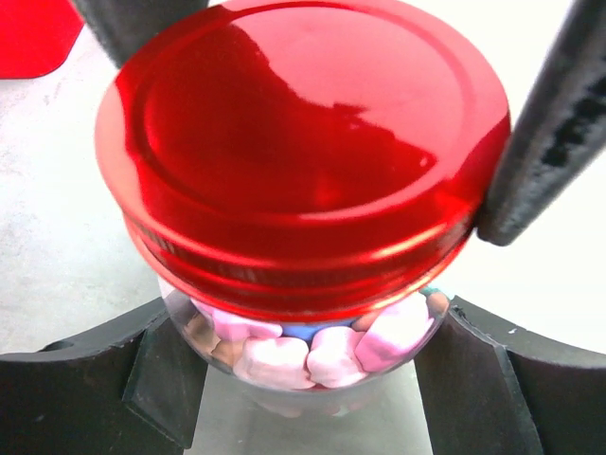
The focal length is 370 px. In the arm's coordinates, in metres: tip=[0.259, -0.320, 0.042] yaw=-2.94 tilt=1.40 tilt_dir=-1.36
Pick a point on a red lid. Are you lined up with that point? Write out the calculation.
Red lid: at (299, 152)
Where the gripper would land if lowered straight down: (310, 275)
Gap right in the picture ≈ 0.006 m, after correcting for the viewing angle (in raw pixels, the point is left of the landing spot)
Gap up in the picture ≈ -0.023 m, after correcting for the viewing angle (in raw pixels, the point is above the landing spot)
Picture right, in the arm's axes = (cos(yaw), sin(yaw)) = (cos(-2.94), sin(-2.94)) = (-0.980, -0.200)
Picture up, in the arm's axes = (-sin(yaw), cos(yaw)) = (0.200, -0.980)
Move = gap right × picture right + gap up × picture up = 0.006 × (-0.980, -0.200) + (-0.023) × (0.200, -0.980) = (-0.010, 0.021) m
Target = tip + move = (0.259, -0.320) + (-0.010, 0.021) = (0.249, -0.299) m
Distance to move = √((-0.010)² + 0.021²) = 0.023 m
Lined up (within 0.02 m)? 0.023 ≥ 0.02, so no
